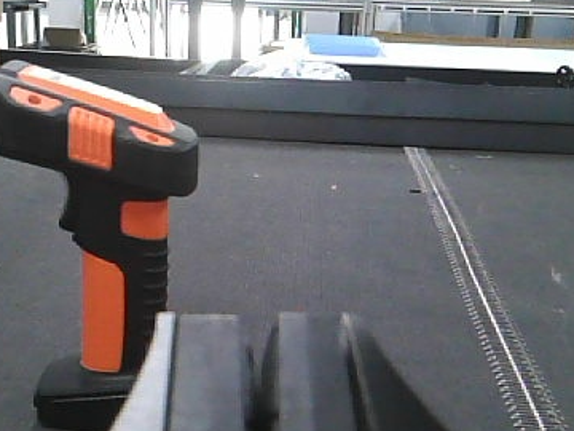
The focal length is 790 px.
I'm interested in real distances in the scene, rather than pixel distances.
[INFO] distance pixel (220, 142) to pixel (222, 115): 41 millimetres
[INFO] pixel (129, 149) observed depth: 370 millimetres
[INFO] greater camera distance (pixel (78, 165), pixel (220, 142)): Pixel (220, 142)
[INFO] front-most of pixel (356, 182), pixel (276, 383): Pixel (276, 383)
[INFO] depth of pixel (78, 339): 515 millimetres
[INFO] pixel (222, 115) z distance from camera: 1047 millimetres
